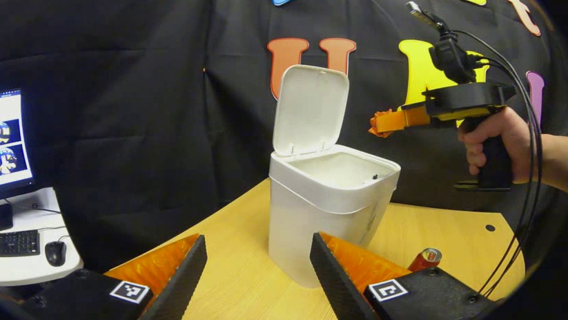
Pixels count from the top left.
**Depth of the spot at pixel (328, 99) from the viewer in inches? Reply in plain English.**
Estimated at 18.0 in.

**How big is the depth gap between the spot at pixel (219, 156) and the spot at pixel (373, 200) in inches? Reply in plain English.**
Around 22.9 in, I think.

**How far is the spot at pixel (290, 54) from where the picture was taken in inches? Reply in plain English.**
Looks like 28.6 in.

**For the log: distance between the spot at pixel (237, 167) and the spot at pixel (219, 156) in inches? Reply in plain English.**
approx 3.7 in

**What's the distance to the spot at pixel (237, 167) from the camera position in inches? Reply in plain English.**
36.9 in or so.

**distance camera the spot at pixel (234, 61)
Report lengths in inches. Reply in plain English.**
Approximately 30.3 in.

